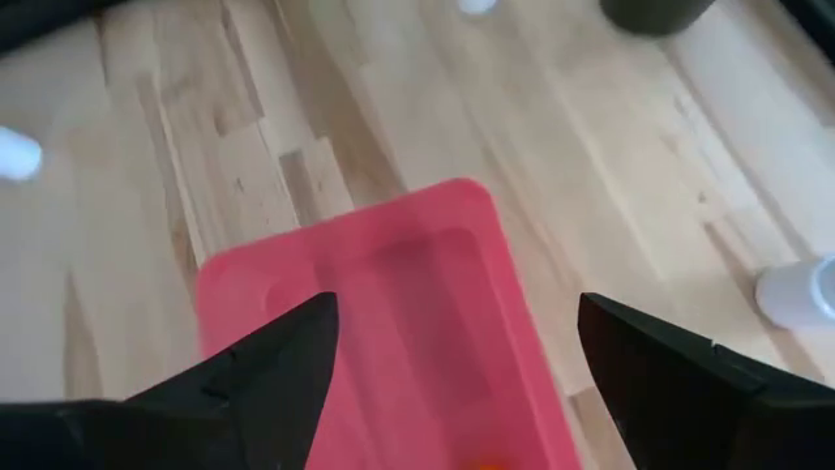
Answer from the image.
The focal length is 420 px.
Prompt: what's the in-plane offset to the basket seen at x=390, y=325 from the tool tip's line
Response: left: 1.4 inches, down: 4.3 inches

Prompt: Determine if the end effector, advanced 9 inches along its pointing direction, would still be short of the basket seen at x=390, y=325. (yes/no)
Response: no

